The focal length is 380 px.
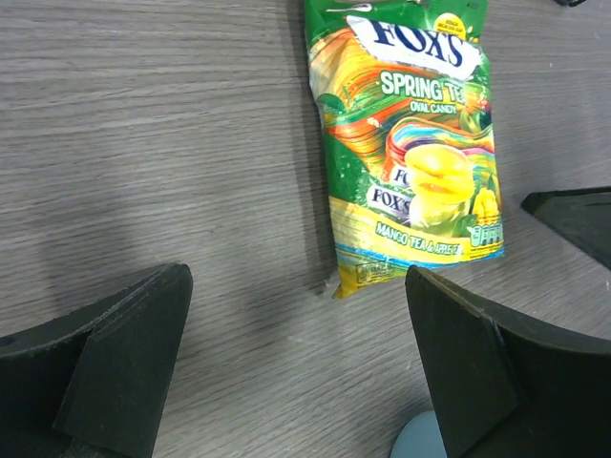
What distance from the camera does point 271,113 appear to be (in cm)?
17.9

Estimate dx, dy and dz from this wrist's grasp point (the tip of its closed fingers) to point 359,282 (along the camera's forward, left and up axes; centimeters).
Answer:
(1.6, -2.7, -0.5)

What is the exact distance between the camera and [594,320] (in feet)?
1.001

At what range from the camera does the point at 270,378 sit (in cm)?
16.7

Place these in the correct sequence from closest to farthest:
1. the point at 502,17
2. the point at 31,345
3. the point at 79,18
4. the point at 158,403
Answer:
1. the point at 31,345
2. the point at 158,403
3. the point at 79,18
4. the point at 502,17

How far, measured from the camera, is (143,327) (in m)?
0.105

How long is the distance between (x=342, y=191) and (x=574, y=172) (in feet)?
0.833

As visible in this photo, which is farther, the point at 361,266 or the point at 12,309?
the point at 361,266

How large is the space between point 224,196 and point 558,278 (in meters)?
0.265

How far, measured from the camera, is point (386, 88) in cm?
17.9

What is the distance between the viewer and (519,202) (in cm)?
26.9

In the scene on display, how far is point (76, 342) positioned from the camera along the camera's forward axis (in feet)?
0.251

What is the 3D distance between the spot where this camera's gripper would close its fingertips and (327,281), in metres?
0.040

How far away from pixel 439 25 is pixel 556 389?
207 millimetres

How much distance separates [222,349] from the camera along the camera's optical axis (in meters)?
0.158

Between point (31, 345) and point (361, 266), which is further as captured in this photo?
point (361, 266)

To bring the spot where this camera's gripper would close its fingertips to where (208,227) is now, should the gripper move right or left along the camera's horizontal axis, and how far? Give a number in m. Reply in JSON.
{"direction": "left", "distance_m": 0.038}

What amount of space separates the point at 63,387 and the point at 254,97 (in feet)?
0.463

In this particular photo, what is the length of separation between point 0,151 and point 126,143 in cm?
4.0

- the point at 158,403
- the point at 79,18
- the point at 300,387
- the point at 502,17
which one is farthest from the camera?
the point at 502,17

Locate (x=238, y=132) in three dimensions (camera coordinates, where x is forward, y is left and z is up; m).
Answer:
(0.170, 0.031, 0.045)

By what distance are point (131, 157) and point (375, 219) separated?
0.106 metres

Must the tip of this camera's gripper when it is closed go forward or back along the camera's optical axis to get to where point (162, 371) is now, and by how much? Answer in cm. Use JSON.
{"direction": "back", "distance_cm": 2.9}

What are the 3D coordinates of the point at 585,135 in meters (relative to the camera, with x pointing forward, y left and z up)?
(0.325, -0.245, 0.083)

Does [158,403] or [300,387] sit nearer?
[158,403]

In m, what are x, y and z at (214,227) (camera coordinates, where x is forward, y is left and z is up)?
(0.161, 0.040, 0.002)

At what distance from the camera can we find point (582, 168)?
317 millimetres
